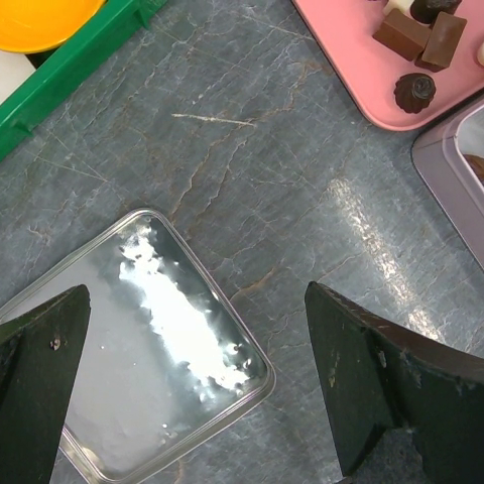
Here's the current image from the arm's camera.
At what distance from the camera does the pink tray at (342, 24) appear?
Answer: ~11.9 inches.
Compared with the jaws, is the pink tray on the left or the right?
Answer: Right.
